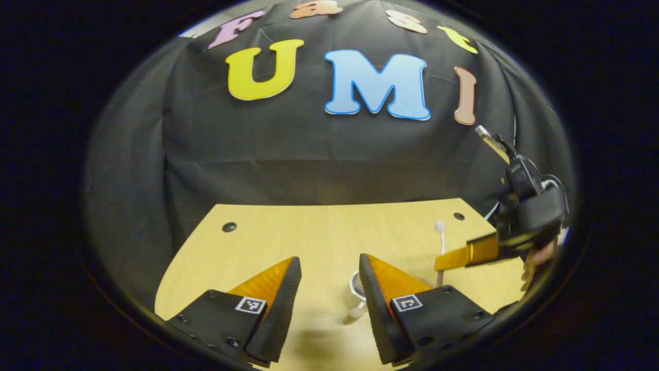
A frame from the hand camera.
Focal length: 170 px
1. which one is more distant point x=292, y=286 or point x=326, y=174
Point x=326, y=174
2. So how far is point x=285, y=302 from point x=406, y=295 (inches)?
2.8 inches
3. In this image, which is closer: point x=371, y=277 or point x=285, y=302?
Point x=285, y=302
